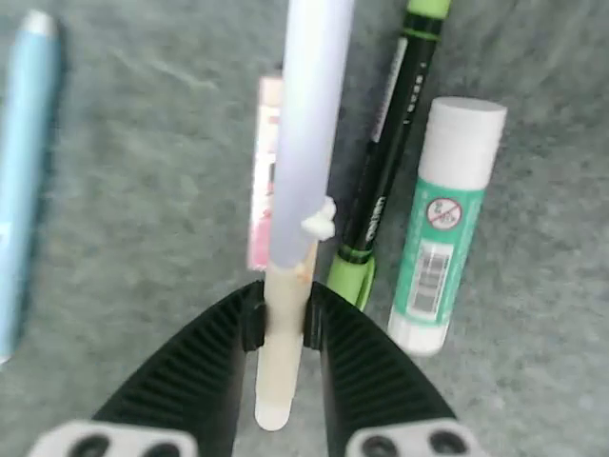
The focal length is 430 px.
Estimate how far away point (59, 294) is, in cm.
16.7
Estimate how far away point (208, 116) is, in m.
0.135
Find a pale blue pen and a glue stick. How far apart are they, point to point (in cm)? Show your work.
Pale blue pen: at (34, 69), depth ≈ 12.6 cm
Glue stick: at (463, 126), depth ≈ 11.3 cm
Difference across the image ≈ 12.3 cm
Depth difference = 12.6 - 11.3 = 1.3 cm
Straight-line distance = √(difference across the image² + depth difference²) = √(12.3² + 1.3²) = 12.4 cm
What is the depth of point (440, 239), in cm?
12.8
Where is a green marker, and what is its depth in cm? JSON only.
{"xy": [352, 271], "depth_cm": 14.4}
